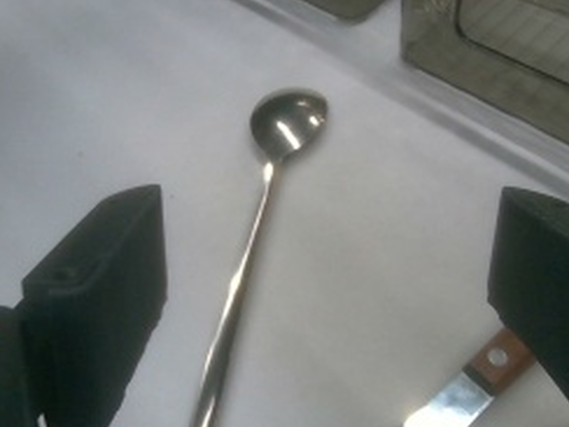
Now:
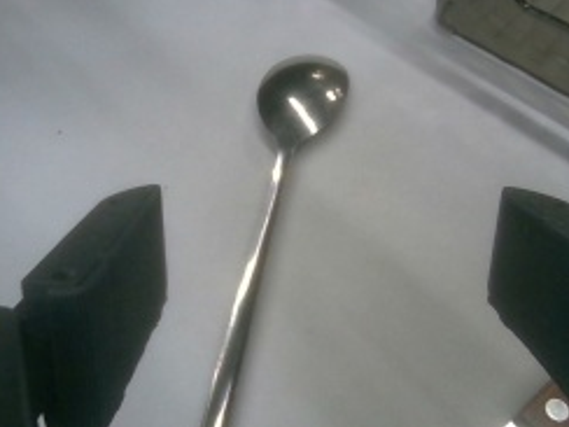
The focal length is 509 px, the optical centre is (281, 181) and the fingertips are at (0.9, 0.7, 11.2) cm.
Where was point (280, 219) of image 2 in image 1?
[268, 220]
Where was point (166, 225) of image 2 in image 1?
[166, 226]
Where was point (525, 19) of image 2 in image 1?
[473, 54]
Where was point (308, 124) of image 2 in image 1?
[292, 141]
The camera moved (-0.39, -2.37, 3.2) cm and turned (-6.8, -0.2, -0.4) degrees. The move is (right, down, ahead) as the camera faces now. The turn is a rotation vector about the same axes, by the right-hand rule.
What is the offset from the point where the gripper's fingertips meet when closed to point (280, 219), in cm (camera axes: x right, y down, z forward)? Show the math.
In image 1: (268, 220)
Lens distortion: small
With the camera's turn undone = (268, 220) rotated by (6.8, 0.2, 0.4) degrees = (270, 159)
Disparity in y = 159 - 219 = -60 px
Pixels from centre = 159 - 181 = -22 px
Depth = (focal length * move down - pixels from centre * move ahead) / disparity = (509 * (-2.37) - (-22) * 3.2) / (-60) = (-1206.33 - (-70.4)) / (-60) = -1135.93 / (-60) = 18.9 cm
Right of the camera = (x - centre x) * depth / focal length = (280 - 281) * 18.9 / 509 = 0.0 cm
Down from the camera = (y - centre y) * depth / focal length = (219 - 181) * 18.9 / 509 = 1.4 cm
From the fingertips = (right, down, depth) - fingertips = (0.0, 1.4, 18.9) - (0.9, 0.7, 11.2) = (-0.9, 0.7, 7.7) cm
Would closing now pinch that exact spot? no
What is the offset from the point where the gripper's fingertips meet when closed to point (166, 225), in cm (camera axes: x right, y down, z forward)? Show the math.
In image 1: (166, 226)
Lens distortion: small
With the camera's turn undone = (166, 226) rotated by (6.8, 0.2, 0.4) degrees = (168, 165)
Disparity in y = 165 - 225 = -60 px
Pixels from centre = 165 - 181 = -16 px
Depth = (focal length * move down - pixels from centre * move ahead) / disparity = (509 * (-2.37) - (-16) * 3.2) / (-60) = (-1206.33 - (-51.2)) / (-60) = -1155.13 / (-60) = 19.3 cm
Right of the camera = (x - centre x) * depth / focal length = (166 - 281) * 19.3 / 509 = -4.4 cm
Down from the camera = (y - centre y) * depth / focal length = (225 - 181) * 19.3 / 509 = 1.7 cm
From the fingertips = (right, down, depth) - fingertips = (-4.4, 1.7, 19.3) - (0.9, 0.7, 11.2) = (-5.3, 1.0, 8.1) cm
Would closing now pinch that exact spot? no
